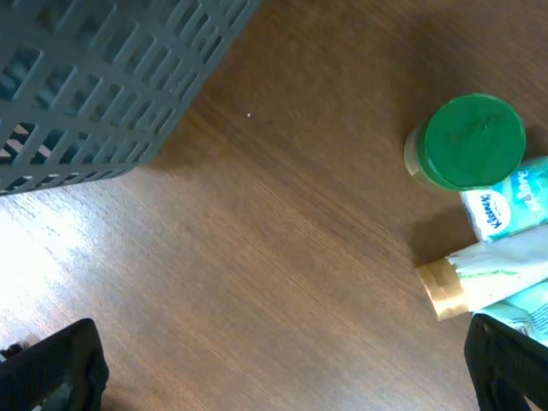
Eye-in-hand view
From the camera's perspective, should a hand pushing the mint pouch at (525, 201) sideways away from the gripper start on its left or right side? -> left
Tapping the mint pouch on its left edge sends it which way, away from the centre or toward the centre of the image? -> away from the centre
